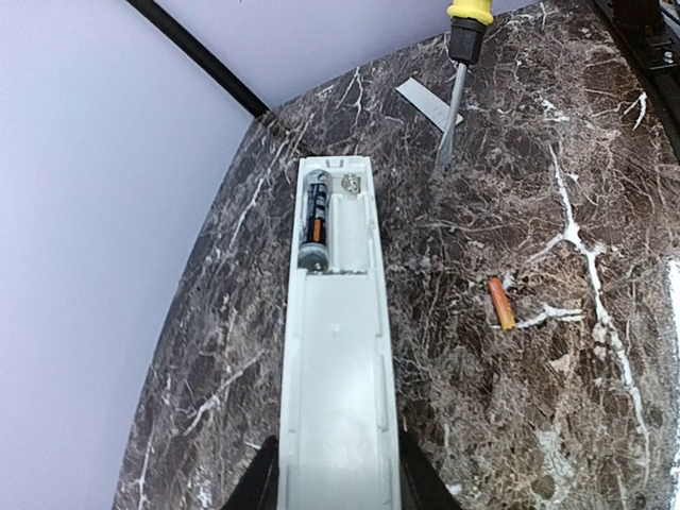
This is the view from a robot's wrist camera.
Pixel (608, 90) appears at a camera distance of 27.0 centimetres.
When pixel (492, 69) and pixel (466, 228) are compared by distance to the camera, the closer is pixel (466, 228).
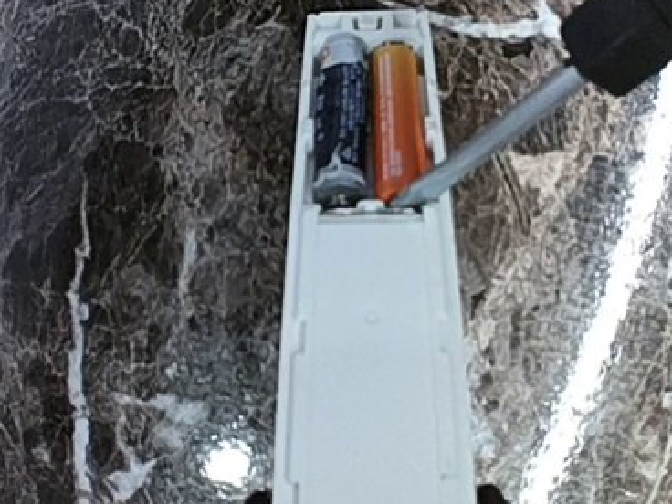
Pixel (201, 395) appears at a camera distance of 16.6 centimetres.
